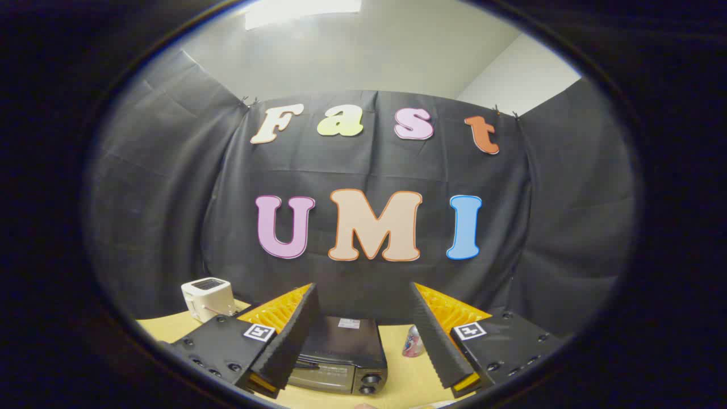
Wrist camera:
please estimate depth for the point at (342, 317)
Approx. 62.3 cm.

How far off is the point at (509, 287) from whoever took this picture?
Approx. 63.4 cm.

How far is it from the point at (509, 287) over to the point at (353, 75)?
Approx. 242.8 cm.

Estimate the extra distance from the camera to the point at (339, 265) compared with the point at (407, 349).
Approx. 28.1 cm.

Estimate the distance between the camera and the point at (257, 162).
Approx. 74.5 cm.

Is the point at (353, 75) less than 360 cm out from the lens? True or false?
True.

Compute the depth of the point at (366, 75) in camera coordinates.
Approx. 149.6 cm.

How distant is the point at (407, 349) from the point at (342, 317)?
Approx. 32.9 cm.

